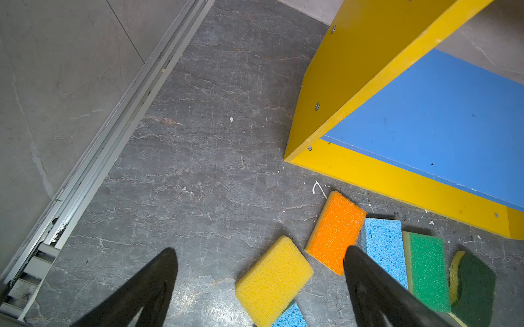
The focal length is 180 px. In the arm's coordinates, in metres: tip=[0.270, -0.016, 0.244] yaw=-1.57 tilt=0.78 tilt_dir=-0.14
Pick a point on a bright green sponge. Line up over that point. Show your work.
Bright green sponge: pixel (423, 247)
Where the gripper would land: (240, 230)
Gap right in the picture ≈ 0.335 m
Gap up in the picture ≈ -0.030 m
Picture right, in the arm's axes = (cos(yaw), sin(yaw)) = (cos(-1.57), sin(-1.57)) = (0.001, -1.000)
Picture up, in the arm's axes = (-sin(yaw), cos(yaw)) = (1.000, 0.001)
Move = gap right × picture right + gap up × picture up = 0.335 × (0.001, -1.000) + (-0.030) × (1.000, 0.001) = (-0.030, -0.335) m
Goal = tip + move = (0.270, -0.016) + (-0.030, -0.335) = (0.240, -0.351) m
Distance to move = √((-0.030)² + (-0.335)²) = 0.336 m
Lined up already (within 0.02 m)? 0.336 ≥ 0.02, so no
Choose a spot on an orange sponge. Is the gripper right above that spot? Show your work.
Orange sponge: pixel (341, 220)
Where the gripper would land: (240, 230)
Gap right in the picture ≈ 0.178 m
Gap up in the picture ≈ 0.014 m
Picture right, in the arm's axes = (cos(yaw), sin(yaw)) = (cos(-1.57), sin(-1.57)) = (0.001, -1.000)
Picture up, in the arm's axes = (-sin(yaw), cos(yaw)) = (1.000, 0.001)
Move = gap right × picture right + gap up × picture up = 0.178 × (0.001, -1.000) + 0.014 × (1.000, 0.001) = (0.014, -0.178) m
Goal = tip + move = (0.270, -0.016) + (0.014, -0.178) = (0.284, -0.194) m
Distance to move = √(0.014² + (-0.178)²) = 0.179 m
Lined up (within 0.02 m)? 0.179 ≥ 0.02, so no
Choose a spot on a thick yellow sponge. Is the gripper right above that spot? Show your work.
Thick yellow sponge: pixel (281, 273)
Where the gripper would land: (240, 230)
Gap right in the picture ≈ 0.064 m
Gap up in the picture ≈ -0.059 m
Picture right, in the arm's axes = (cos(yaw), sin(yaw)) = (cos(-1.57), sin(-1.57)) = (0.001, -1.000)
Picture up, in the arm's axes = (-sin(yaw), cos(yaw)) = (1.000, 0.001)
Move = gap right × picture right + gap up × picture up = 0.064 × (0.001, -1.000) + (-0.059) × (1.000, 0.001) = (-0.059, -0.064) m
Goal = tip + move = (0.270, -0.016) + (-0.059, -0.064) = (0.211, -0.080) m
Distance to move = √((-0.059)² + (-0.064)²) = 0.087 m
Lined up (within 0.02 m)? 0.087 ≥ 0.02, so no
